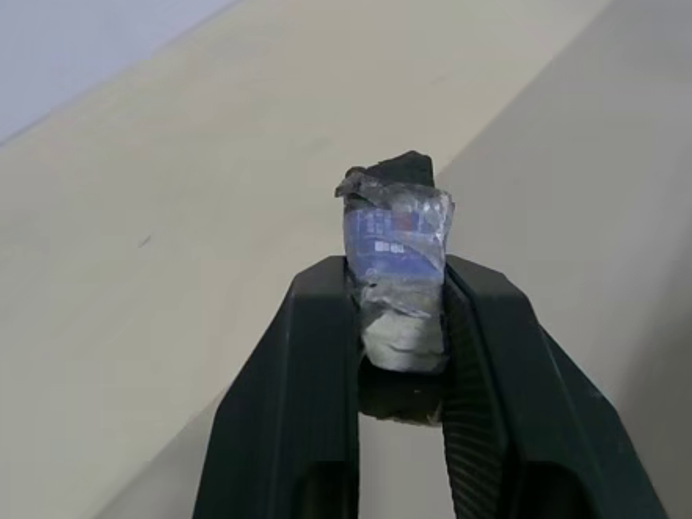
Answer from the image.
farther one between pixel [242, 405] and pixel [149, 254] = pixel [149, 254]
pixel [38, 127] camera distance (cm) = 58.1
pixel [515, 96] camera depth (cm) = 44.6
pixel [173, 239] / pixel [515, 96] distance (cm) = 26.1
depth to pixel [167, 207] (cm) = 43.3
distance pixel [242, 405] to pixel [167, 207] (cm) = 38.6
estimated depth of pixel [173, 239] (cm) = 40.4
